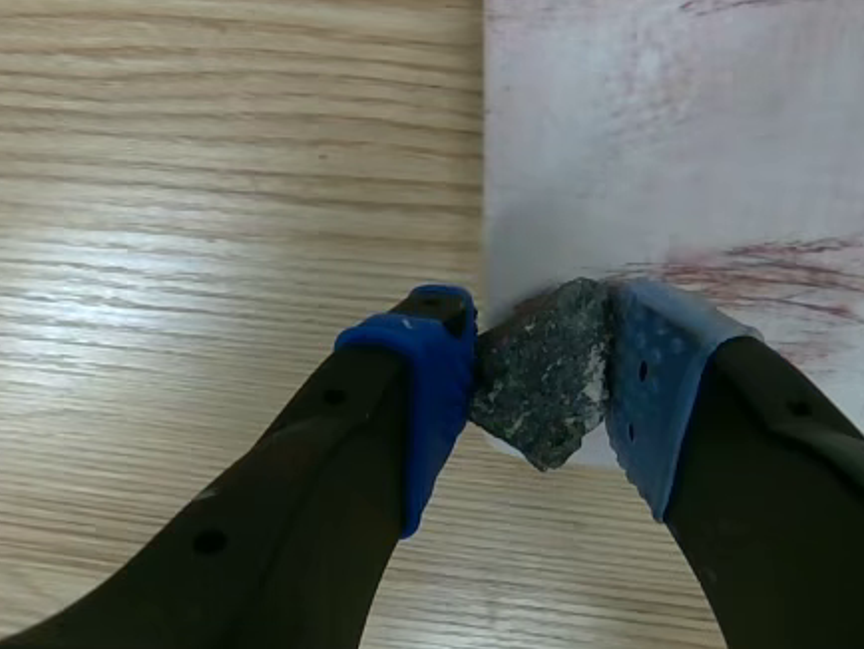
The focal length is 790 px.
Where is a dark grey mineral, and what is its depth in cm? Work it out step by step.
Pixel: (540, 395)
Edge pixels: (478, 367), (605, 377)
Apparent size = sqrt((605 - 478)**2 + (377 - 367)**2) = 127 px
Actual size ~ 2.1 cm
Depth = focal length * actual size / apparent size = 790 * 2.1 / 127 = 13.1 cm
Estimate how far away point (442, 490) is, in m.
0.15
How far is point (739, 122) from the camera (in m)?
0.10
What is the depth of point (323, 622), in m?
0.09
